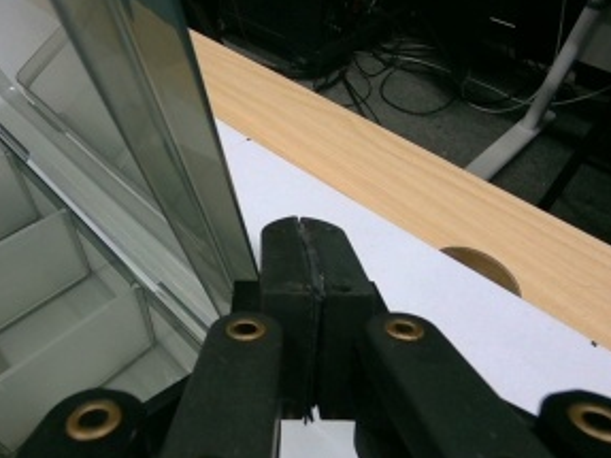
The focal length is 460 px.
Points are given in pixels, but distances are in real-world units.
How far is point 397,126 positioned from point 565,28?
1.819 ft

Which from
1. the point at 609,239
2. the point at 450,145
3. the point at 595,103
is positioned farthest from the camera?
the point at 595,103

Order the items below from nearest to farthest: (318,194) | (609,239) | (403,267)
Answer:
(403,267)
(318,194)
(609,239)

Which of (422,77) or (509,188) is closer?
(509,188)

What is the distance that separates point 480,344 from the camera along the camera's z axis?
7.87 inches

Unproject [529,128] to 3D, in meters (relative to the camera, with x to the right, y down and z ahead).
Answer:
(0.656, -0.297, 1.438)

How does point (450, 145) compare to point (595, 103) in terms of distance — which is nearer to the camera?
point (450, 145)

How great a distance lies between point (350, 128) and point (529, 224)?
0.13 metres

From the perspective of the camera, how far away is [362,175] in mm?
303

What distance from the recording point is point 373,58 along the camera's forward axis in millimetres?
1688

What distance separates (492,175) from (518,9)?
0.64m

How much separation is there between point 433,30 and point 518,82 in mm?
337

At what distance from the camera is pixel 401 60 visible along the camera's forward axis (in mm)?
1698

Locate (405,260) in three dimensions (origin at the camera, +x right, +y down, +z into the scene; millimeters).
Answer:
(47, 15, 227)

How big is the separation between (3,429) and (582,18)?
57.16 inches

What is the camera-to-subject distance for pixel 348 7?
5.099 feet

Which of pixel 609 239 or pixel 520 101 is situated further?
pixel 520 101

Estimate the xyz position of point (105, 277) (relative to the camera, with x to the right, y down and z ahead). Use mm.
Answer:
(-88, 21, 195)

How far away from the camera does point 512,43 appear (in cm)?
165.2

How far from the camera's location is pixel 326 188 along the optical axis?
10.11 inches

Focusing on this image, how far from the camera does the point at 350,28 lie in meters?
1.60

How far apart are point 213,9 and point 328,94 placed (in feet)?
1.53

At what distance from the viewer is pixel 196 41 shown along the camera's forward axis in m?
0.40
